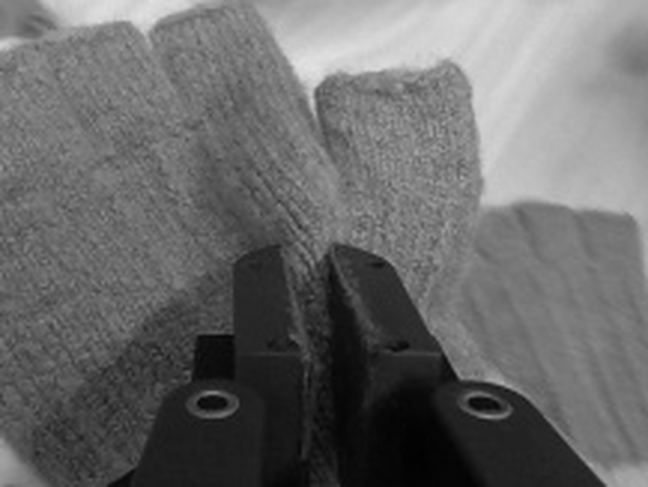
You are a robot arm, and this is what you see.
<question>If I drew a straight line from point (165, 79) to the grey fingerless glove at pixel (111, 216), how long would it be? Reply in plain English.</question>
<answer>Somewhere around 1.3 inches.</answer>
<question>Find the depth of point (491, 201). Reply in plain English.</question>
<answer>I'd estimate 10.3 inches.</answer>
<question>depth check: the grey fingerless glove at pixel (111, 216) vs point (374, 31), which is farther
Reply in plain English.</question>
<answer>I'd go with point (374, 31).</answer>
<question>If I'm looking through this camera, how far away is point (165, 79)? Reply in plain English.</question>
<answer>5.0 inches from the camera.</answer>
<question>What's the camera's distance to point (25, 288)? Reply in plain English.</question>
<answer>Estimated at 4.1 inches.</answer>
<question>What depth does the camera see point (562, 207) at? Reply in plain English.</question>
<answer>It's about 10.2 inches away.</answer>
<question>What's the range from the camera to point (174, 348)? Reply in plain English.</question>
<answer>Looks like 4.5 inches.</answer>
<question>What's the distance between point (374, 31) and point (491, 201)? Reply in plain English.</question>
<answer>Estimated: 3.7 inches.</answer>
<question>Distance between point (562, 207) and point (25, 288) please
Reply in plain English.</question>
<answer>It's about 8.3 inches.</answer>
